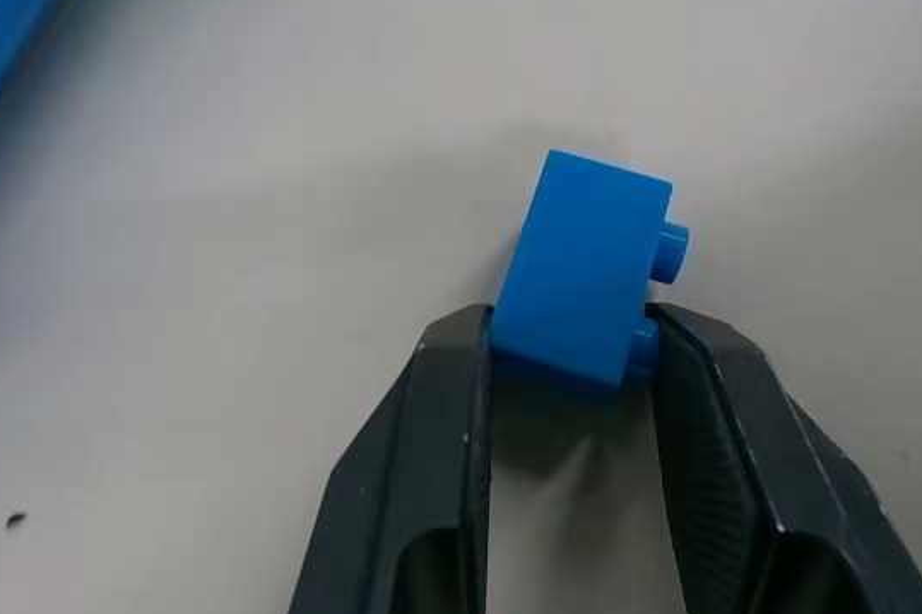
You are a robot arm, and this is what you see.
Q: How much jaw opening does the blue block require? (Unit: centimeters)
A: Around 1.8 centimetres
Q: Report the longest visible dimension of the blue block. (Unit: centimeters)
A: Around 3.2 centimetres
